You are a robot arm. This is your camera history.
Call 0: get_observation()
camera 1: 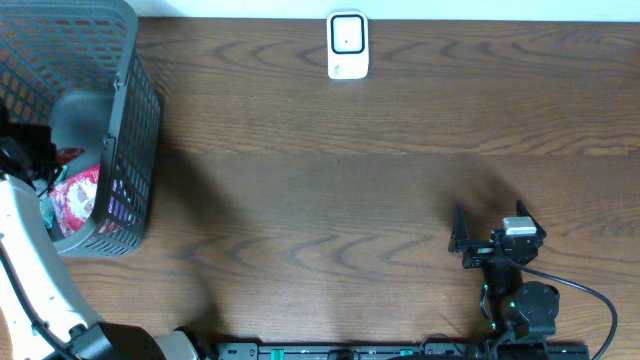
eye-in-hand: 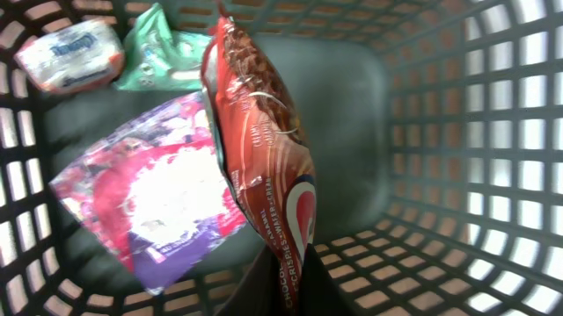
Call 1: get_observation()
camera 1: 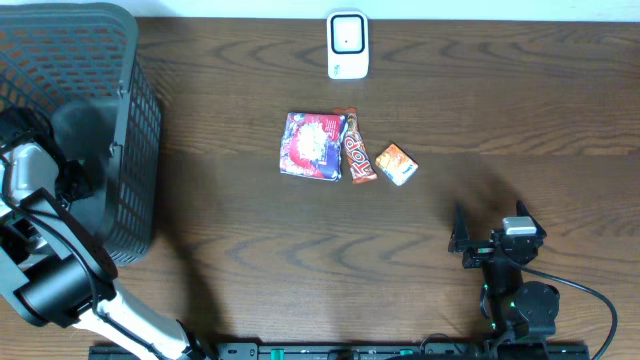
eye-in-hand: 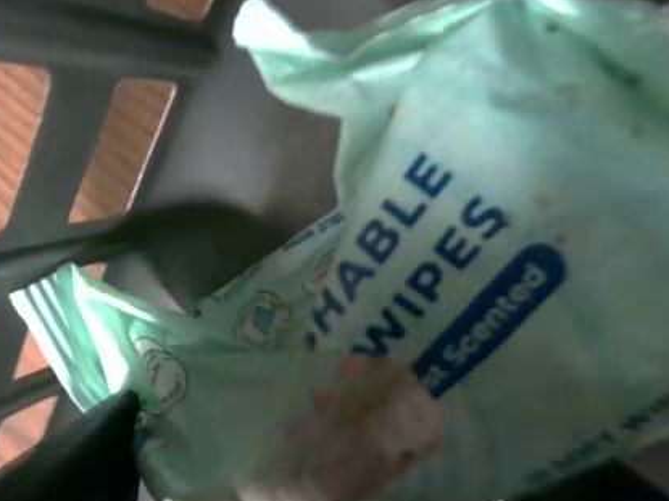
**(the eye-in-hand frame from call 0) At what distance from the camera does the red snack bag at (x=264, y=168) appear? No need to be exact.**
7 centimeters

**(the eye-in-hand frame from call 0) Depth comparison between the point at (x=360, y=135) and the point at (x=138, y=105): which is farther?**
the point at (x=360, y=135)

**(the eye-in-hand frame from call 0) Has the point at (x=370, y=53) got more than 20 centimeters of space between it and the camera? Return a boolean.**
true

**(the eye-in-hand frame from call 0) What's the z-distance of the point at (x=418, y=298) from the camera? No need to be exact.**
24 centimeters

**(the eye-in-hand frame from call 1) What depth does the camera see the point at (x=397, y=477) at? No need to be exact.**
8 centimeters

